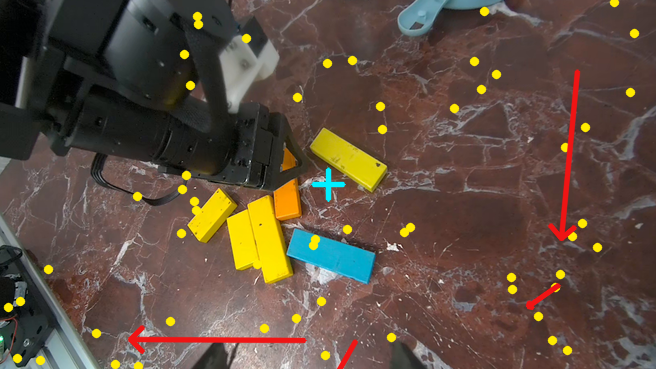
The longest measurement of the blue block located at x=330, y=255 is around 90mm.
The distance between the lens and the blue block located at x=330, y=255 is 281mm.
